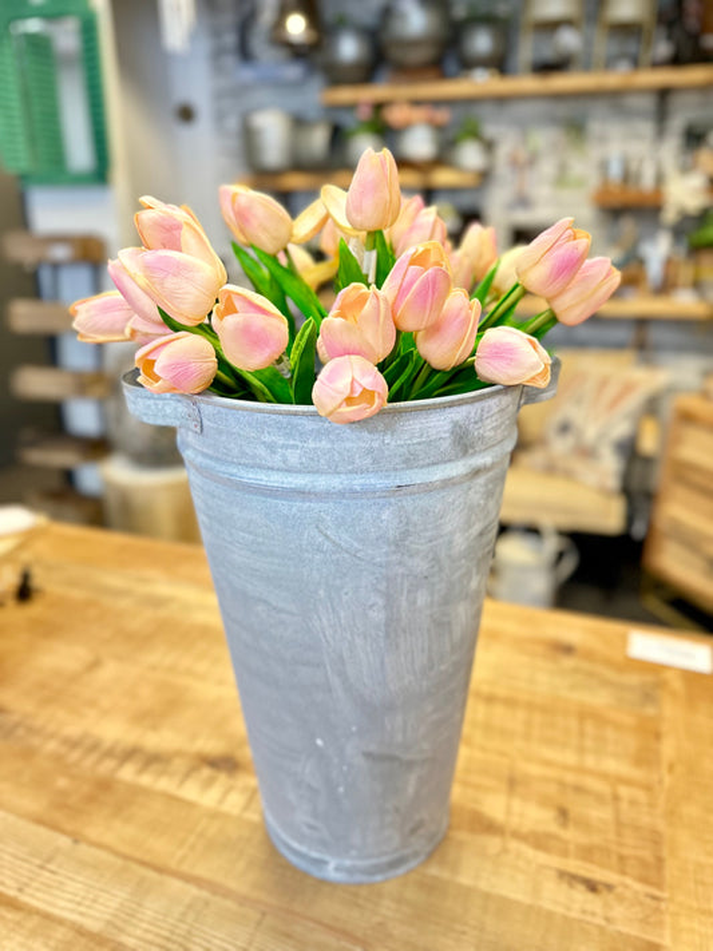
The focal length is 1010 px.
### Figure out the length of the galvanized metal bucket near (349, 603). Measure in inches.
13.0 inches

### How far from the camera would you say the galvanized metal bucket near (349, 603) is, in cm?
71.5 centimetres

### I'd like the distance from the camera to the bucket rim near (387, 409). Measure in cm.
65.5 centimetres

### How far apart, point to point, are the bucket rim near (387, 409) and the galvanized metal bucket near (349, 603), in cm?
14.9 centimetres

